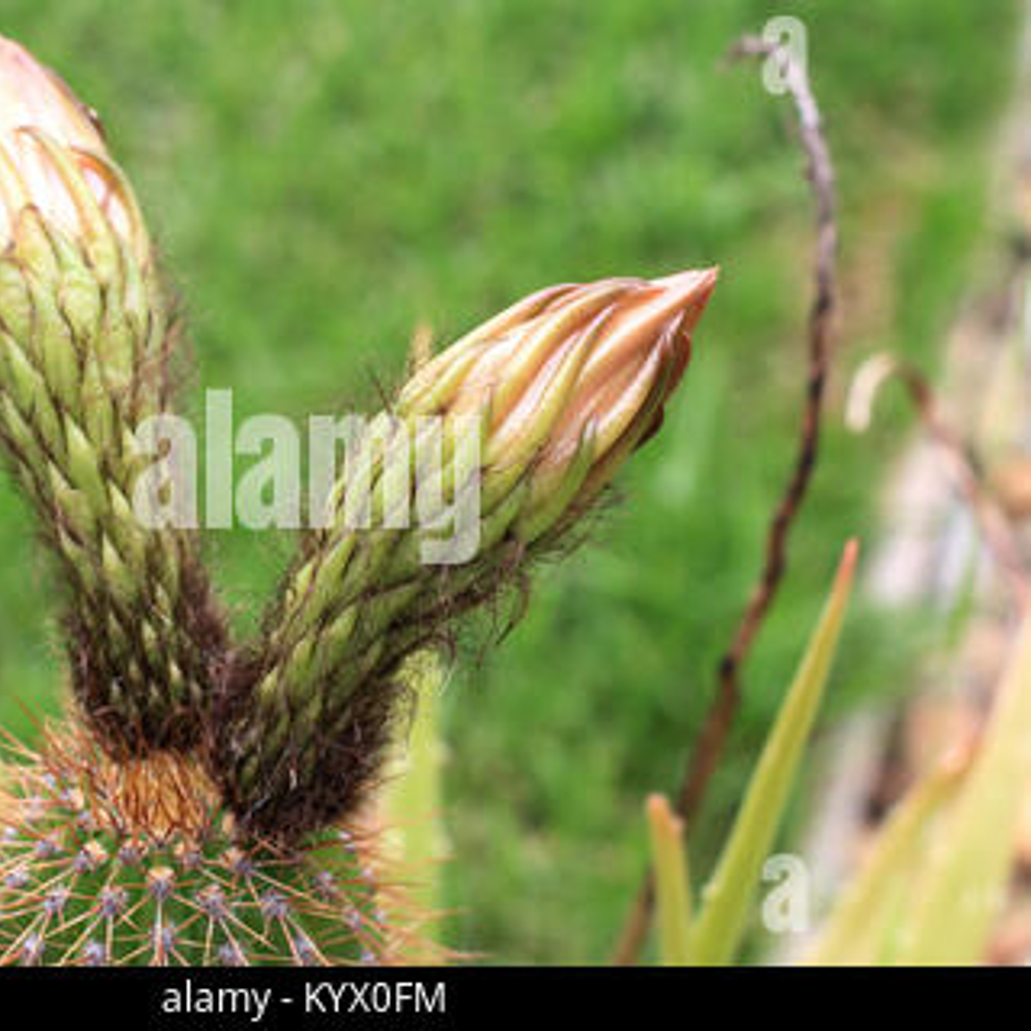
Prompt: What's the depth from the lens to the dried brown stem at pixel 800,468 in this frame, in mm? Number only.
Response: 359

